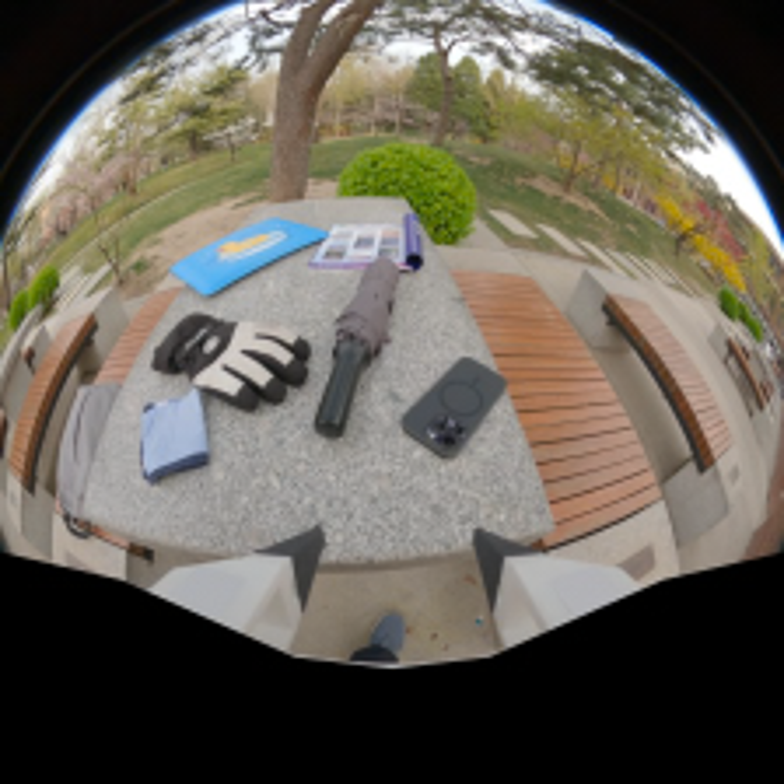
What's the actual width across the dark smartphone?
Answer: ~0.066 m.
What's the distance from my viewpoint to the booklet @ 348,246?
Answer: ~0.622 m.
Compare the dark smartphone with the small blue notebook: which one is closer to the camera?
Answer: The dark smartphone.
